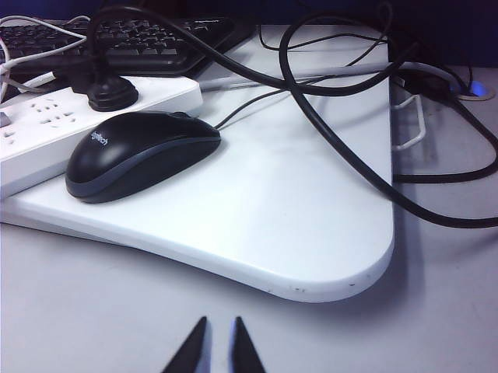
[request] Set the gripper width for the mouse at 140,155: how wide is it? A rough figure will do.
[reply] around 6 cm
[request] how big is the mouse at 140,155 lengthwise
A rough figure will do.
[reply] around 10 cm
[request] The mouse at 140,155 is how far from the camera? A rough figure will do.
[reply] around 23 cm
